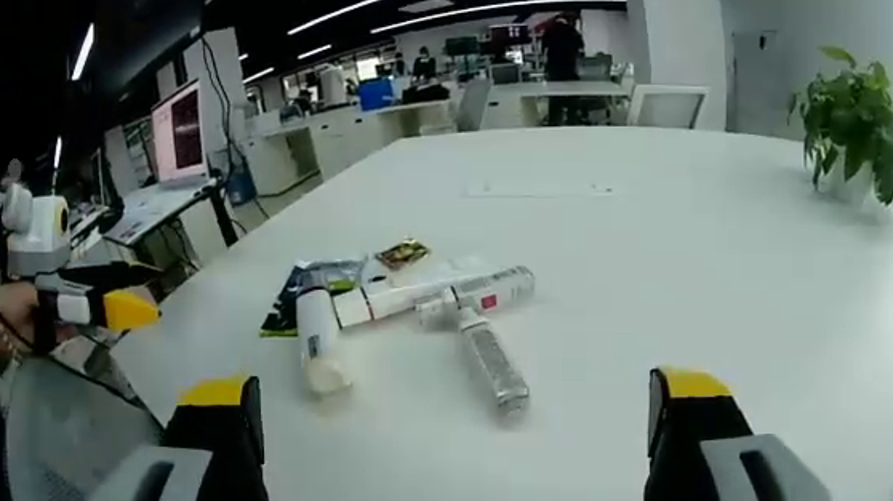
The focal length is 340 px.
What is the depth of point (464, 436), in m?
0.216
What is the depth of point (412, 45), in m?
5.935
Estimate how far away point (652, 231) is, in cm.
41.9
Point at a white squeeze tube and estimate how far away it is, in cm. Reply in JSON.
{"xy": [317, 317], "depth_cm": 30.2}
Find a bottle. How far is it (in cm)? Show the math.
Location: (484, 293)
Opposite edges: (417, 315), (533, 277)
Size in the image = sqrt((533 - 417)^2 + (315 - 277)^2) = 122 px
Real size ≈ 12.2 cm
Distance from the camera = focal length * real size / size in the image = 340 * 12.2 / 122 = 34.0 cm
